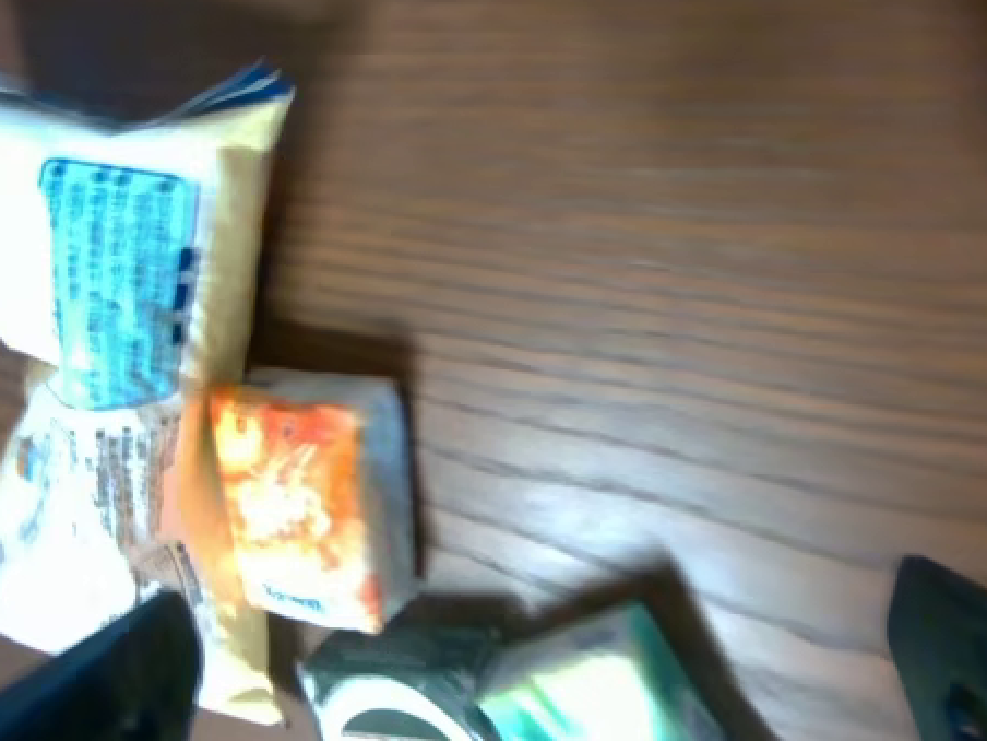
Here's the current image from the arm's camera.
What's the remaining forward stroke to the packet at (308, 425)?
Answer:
9.9 centimeters.
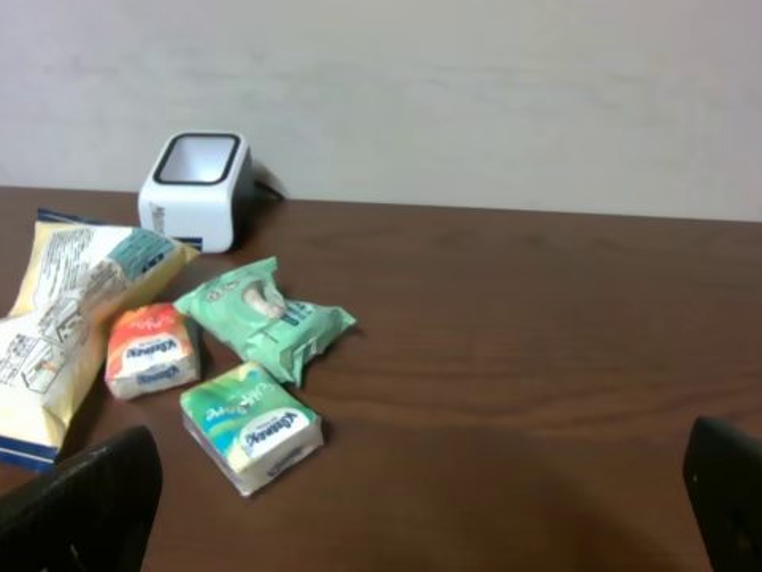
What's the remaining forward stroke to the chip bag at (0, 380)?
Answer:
16.0 centimeters.
